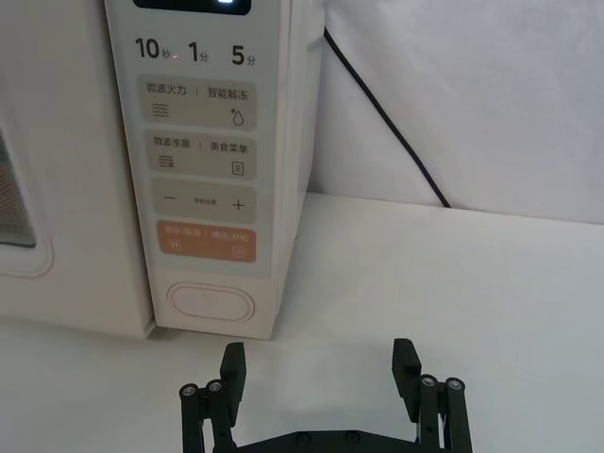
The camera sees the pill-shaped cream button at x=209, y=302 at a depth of 24.1 centimetres.
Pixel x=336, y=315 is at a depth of 30.5 centimetres.
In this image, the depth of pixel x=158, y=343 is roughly 26.3 centimetres.
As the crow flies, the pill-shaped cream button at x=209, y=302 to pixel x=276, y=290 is 4.5 centimetres.
